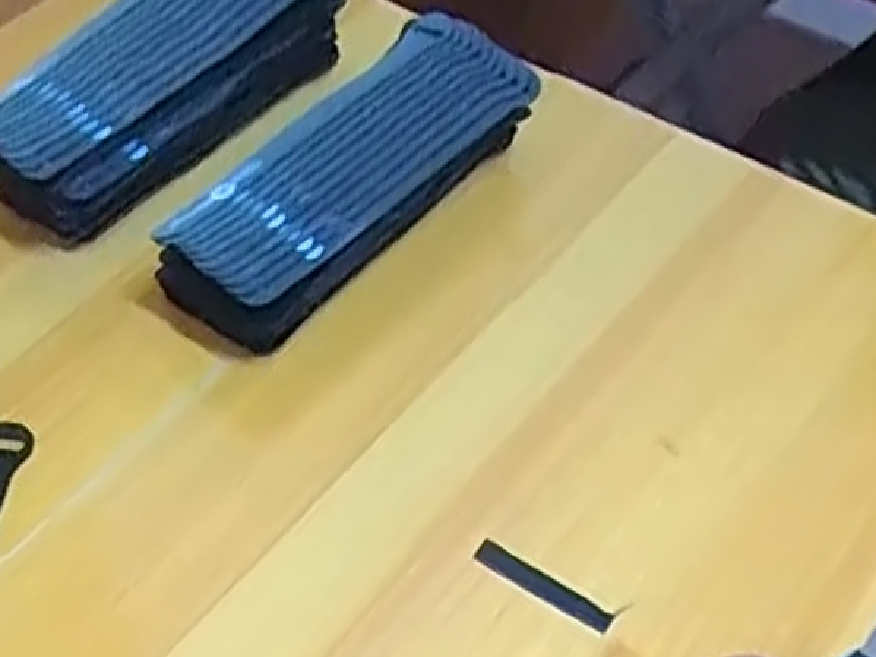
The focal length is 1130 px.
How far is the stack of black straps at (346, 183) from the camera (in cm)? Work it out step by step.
Edges: (187, 313), (497, 44)
Physical size ≈ 19.9 cm
Size in the image = √((497 − 187)² + (313 − 44)²) = 410 px
Depth = focal length × physical size ÷ size in the image = 1130 × 19.9 ÷ 410 = 54.8 cm
